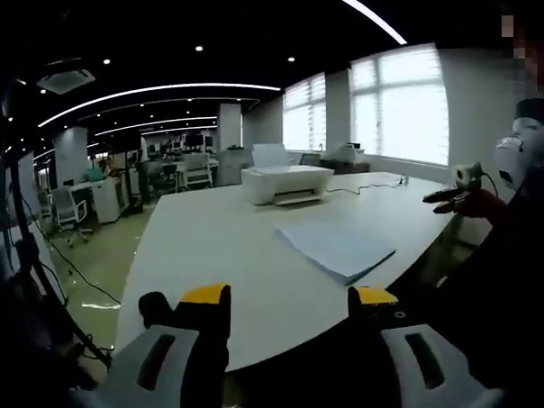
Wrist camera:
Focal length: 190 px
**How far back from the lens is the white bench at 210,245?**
0.51 m

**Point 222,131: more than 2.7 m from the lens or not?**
yes

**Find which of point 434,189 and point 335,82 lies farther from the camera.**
point 335,82

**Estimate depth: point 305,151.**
4.20 m

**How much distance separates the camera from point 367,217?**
0.67 m

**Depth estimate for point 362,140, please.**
2.80 m

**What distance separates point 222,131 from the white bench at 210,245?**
5.76 m

